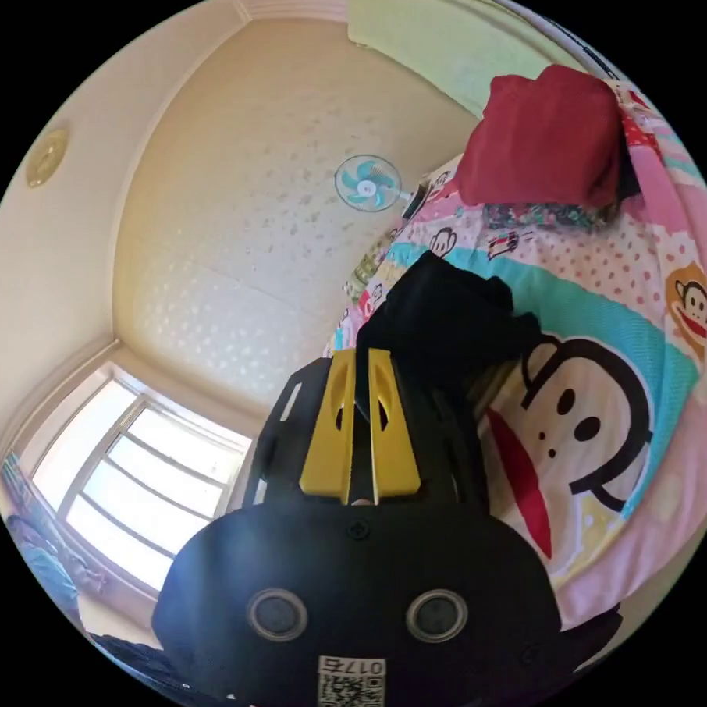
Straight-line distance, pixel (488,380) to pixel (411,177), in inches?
Around 51.0 inches, point to point.

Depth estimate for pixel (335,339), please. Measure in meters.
Approximately 1.455 meters.

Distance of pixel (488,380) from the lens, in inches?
It's about 9.8 inches away.

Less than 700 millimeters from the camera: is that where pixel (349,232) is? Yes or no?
no

